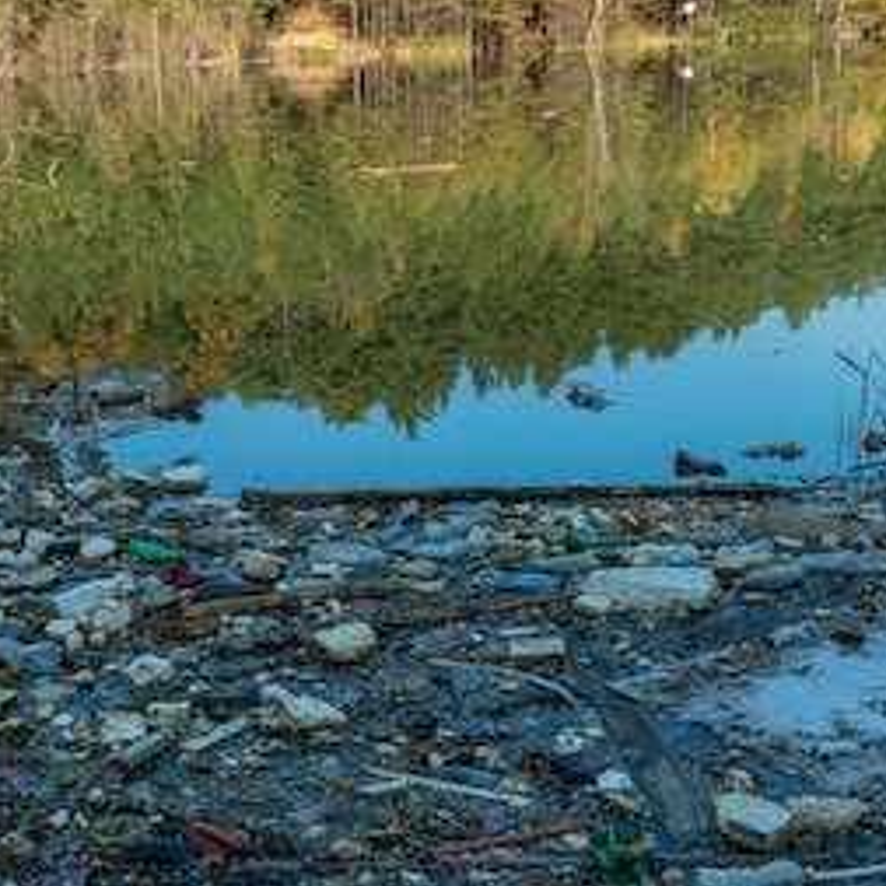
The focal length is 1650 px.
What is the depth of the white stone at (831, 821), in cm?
336.3
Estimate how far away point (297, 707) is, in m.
4.02
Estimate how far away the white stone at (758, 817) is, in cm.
335.5
